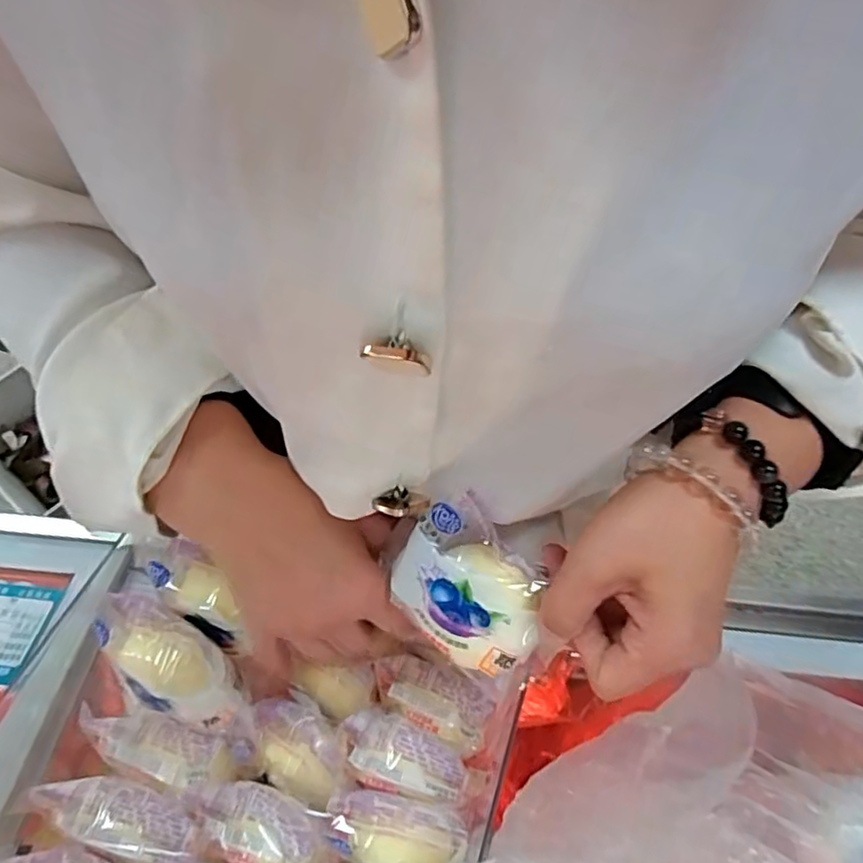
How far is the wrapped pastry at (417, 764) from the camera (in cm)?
35.9
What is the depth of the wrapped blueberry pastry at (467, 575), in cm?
30.7
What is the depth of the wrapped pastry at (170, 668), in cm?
33.9
